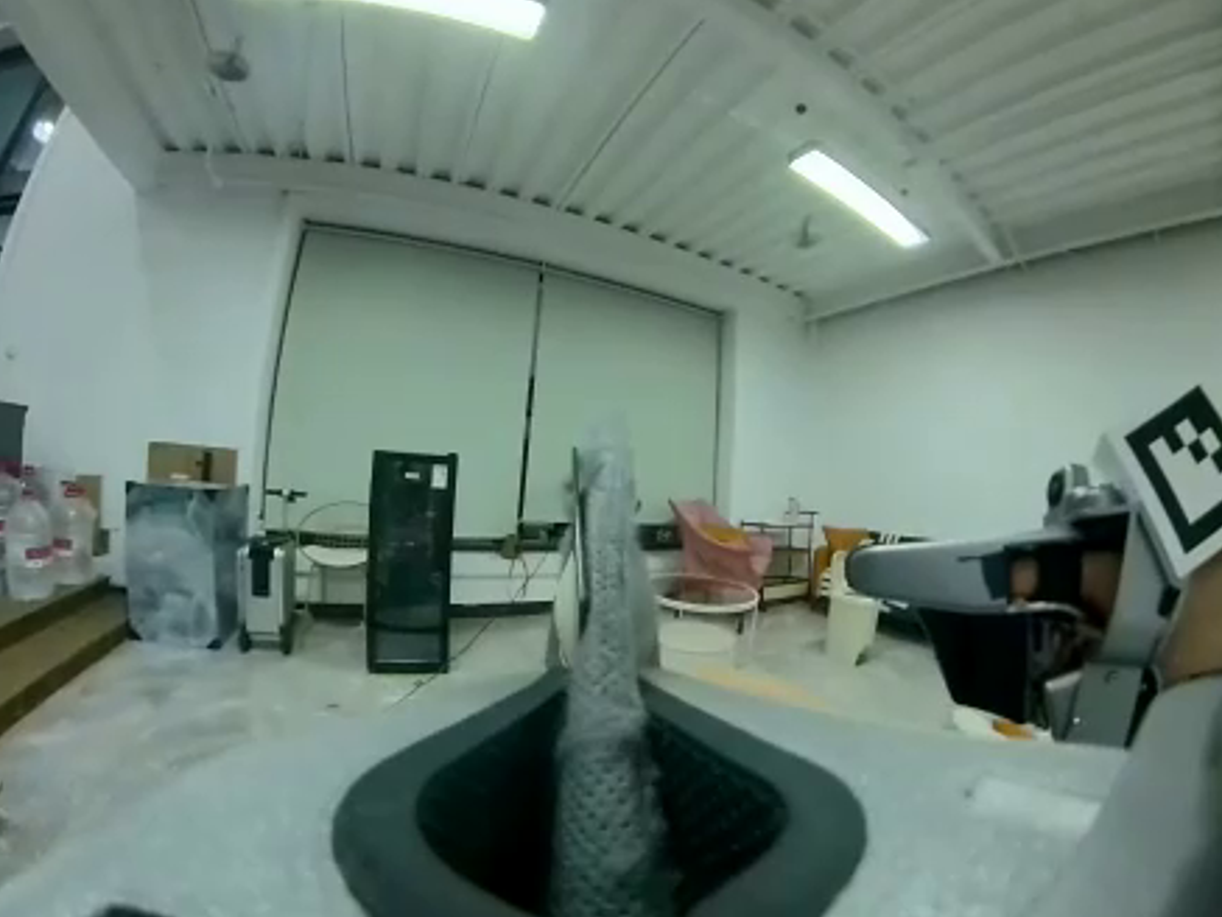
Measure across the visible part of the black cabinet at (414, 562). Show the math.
Physical size ≈ 39.3 cm
Edges: (366, 561), (450, 564)
Size in the image = √((450 − 366)² + (564 − 561)²) = 84 px
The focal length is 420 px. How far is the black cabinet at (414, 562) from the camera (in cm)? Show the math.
Distance from the camera = focal length × physical size ÷ size in the image = 420 × 39.3 ÷ 84 = 196.5 cm
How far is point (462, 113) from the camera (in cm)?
195.0
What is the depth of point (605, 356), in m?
3.38
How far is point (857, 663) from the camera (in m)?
2.10
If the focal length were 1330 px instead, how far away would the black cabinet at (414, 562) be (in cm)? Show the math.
Distance from the camera = focal length × physical size ÷ size in the image = 1330 × 39.3 ÷ 84 = 622.2 cm
